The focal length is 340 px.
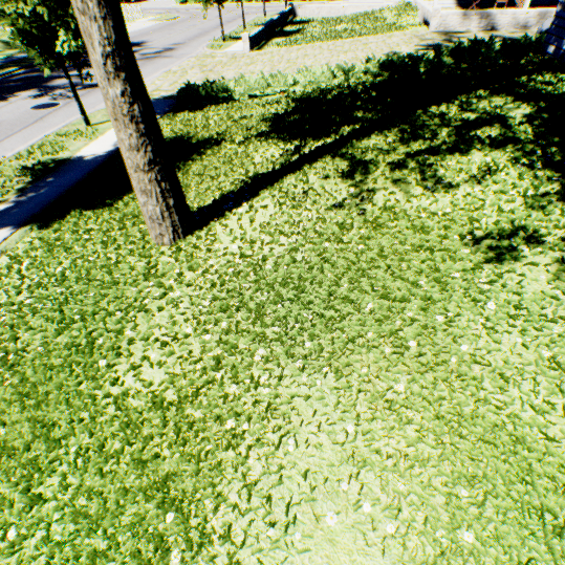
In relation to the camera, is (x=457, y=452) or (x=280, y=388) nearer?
(x=457, y=452)

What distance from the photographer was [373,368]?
11.8ft

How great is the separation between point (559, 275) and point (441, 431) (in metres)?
2.77

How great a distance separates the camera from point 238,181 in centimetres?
781

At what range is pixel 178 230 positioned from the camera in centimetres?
614

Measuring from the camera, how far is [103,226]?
7.19 meters

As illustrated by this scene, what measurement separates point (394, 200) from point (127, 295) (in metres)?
4.77

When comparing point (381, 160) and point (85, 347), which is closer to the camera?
point (85, 347)

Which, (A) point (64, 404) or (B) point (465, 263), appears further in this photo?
(B) point (465, 263)

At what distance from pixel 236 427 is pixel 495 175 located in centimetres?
608

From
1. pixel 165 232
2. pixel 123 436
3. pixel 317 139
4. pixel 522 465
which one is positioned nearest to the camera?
pixel 522 465

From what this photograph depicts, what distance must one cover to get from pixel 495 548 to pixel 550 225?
4462mm

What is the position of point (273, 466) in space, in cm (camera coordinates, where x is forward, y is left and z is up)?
(301, 8, -171)

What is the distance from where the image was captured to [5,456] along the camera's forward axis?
3544 mm

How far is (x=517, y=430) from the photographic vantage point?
2770 mm

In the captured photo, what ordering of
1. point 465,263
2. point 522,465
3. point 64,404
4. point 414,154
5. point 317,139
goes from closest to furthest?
point 522,465
point 64,404
point 465,263
point 414,154
point 317,139

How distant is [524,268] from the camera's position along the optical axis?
428 cm

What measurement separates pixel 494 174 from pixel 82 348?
23.9 feet

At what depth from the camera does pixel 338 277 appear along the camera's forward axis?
470 centimetres

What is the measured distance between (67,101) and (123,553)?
59.1 feet

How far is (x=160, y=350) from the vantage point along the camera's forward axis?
4.35 metres

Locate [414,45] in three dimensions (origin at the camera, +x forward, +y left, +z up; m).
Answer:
(16.51, -6.36, 11.30)

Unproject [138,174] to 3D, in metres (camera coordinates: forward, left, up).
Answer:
(5.45, 2.24, 1.67)
